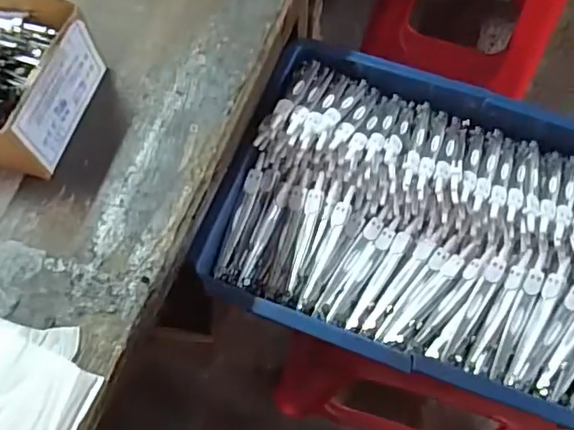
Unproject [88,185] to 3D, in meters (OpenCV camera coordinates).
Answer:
(-0.147, -0.023, 0.420)

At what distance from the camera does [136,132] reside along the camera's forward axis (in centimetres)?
43.5

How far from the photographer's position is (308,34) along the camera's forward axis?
612 mm

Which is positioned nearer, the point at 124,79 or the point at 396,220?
the point at 124,79

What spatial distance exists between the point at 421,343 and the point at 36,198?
339 mm

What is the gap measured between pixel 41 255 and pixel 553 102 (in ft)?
3.630

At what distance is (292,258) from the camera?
20.19 inches

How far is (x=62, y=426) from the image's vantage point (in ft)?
1.151

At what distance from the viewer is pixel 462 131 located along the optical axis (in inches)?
21.36

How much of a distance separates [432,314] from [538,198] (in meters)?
0.142

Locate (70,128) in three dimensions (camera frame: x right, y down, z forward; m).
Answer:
(-0.166, -0.067, 0.431)

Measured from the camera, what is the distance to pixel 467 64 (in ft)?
3.234

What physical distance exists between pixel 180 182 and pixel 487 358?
30.9 centimetres

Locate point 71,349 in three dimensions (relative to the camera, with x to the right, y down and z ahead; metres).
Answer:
(-0.142, 0.089, 0.376)

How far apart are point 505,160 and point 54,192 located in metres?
0.400

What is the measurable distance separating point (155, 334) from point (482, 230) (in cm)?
58.5

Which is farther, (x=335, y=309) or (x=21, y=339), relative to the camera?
(x=335, y=309)

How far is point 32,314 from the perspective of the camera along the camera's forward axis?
38.6 cm

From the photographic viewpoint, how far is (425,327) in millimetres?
502

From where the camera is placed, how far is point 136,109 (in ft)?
1.450

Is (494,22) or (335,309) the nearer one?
(335,309)

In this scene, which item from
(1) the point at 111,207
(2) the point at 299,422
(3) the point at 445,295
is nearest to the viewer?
(1) the point at 111,207

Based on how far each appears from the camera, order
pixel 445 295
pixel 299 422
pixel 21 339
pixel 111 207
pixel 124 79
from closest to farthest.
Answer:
pixel 21 339 < pixel 111 207 < pixel 124 79 < pixel 445 295 < pixel 299 422
